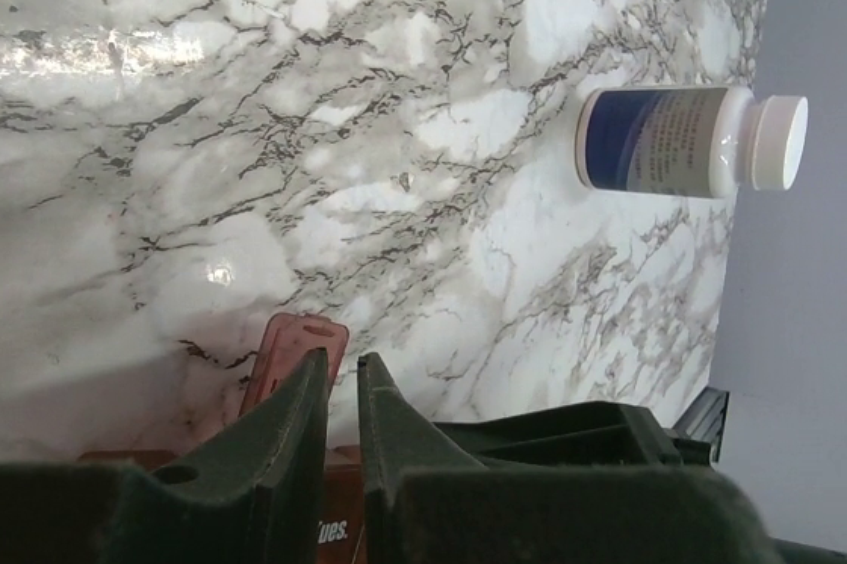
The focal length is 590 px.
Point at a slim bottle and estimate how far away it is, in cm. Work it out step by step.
Position in the image: (676, 141)
Opposite edges: (691, 88), (691, 195)
Apparent span = 195 - 88 = 107 px
Actual span ≈ 4.7 cm
Distance = focal length × actual span / apparent span = 590 × 4.7 / 107 = 25.9 cm
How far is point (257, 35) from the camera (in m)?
0.149
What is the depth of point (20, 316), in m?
0.121
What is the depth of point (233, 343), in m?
0.162
